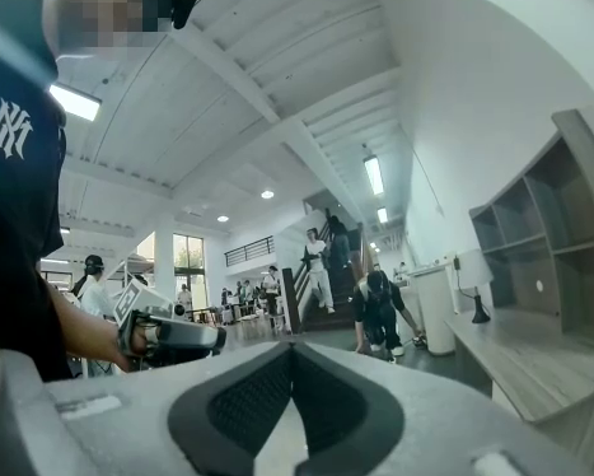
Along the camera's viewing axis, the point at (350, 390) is 0.06 metres out.
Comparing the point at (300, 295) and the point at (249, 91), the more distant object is the point at (300, 295).
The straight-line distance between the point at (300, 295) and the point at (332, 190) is 2.19 metres.
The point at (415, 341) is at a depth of 1.74 metres.
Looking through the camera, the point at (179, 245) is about 4.08 metres away.
